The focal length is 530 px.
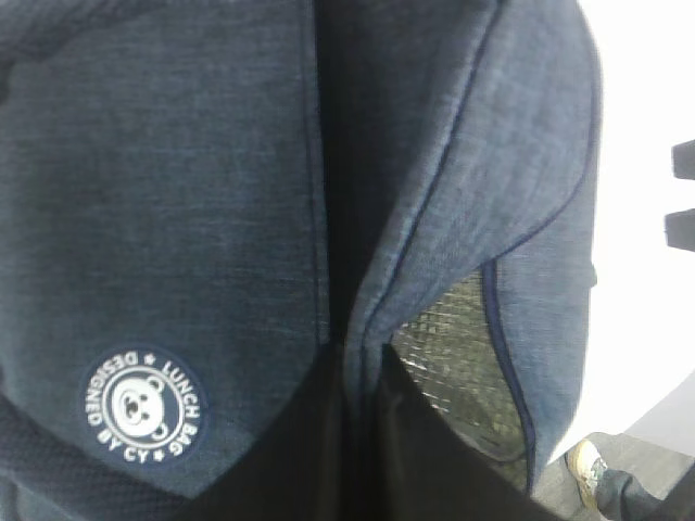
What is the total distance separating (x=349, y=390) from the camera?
0.098m

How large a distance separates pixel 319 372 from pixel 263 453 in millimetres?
26

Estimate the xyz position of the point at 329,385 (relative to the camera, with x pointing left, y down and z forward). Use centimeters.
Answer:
(0.3, 2.6, 9.7)

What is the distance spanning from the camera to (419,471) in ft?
0.233

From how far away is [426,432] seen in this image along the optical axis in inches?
3.21

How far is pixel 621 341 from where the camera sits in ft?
1.739

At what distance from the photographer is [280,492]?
2.64 inches

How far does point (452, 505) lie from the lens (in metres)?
0.063

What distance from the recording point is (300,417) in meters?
0.087

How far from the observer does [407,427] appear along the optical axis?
0.273 ft

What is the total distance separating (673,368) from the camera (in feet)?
1.982

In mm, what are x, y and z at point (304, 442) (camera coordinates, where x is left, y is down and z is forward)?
(6, 30, 79)

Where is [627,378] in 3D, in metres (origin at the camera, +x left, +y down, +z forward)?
(-0.280, 0.136, 0.541)
